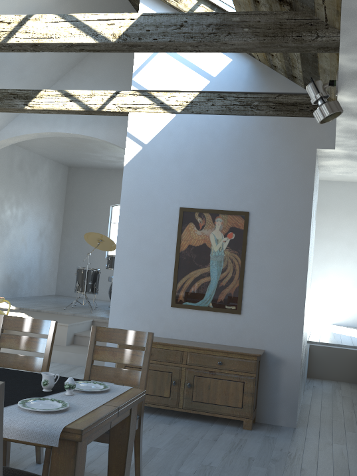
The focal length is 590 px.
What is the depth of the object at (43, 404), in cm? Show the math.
Opposite edges: (17, 404), (69, 404)
Actual size ≈ 25.4 cm
Size in pixels = 69 − 17 = 52 px
Distance = focal length × actual size / size in pixels = 590 × 25.4 / 52 = 288.2 cm
